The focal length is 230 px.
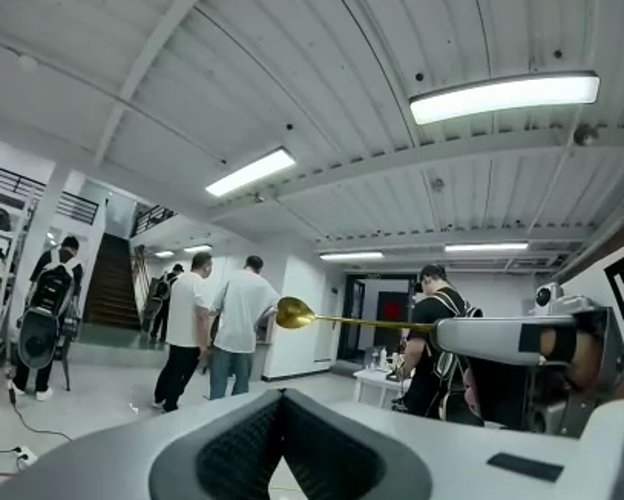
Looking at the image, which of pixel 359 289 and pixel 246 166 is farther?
pixel 359 289

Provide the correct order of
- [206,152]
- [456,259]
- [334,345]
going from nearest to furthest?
[206,152], [456,259], [334,345]

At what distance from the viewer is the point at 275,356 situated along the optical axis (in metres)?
3.80

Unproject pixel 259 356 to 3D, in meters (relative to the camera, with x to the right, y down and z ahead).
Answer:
(-0.883, 1.858, 3.665)

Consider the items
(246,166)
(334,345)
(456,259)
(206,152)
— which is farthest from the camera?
(334,345)

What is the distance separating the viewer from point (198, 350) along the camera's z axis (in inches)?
72.07

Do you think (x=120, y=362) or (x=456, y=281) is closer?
(x=120, y=362)

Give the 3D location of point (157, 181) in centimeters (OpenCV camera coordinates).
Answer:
(-238.4, -114.5, 311.3)

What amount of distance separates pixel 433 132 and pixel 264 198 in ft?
6.43

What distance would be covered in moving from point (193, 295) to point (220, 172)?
1801 millimetres

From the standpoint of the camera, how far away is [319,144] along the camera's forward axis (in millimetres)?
2299

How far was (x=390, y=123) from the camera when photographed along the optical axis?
6.315 feet

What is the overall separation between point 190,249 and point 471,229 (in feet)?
18.64

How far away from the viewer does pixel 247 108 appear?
189.0cm

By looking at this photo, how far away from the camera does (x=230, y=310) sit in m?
1.93

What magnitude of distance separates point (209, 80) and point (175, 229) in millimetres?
3802

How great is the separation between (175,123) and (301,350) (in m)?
4.34

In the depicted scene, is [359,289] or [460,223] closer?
[460,223]

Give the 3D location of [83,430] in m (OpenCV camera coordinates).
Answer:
(-1.713, 1.348, 0.910)

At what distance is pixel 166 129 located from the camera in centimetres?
187.1

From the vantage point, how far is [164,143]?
230.5 centimetres

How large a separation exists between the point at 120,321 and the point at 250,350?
4261 mm

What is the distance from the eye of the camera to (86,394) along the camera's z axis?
54.00 inches
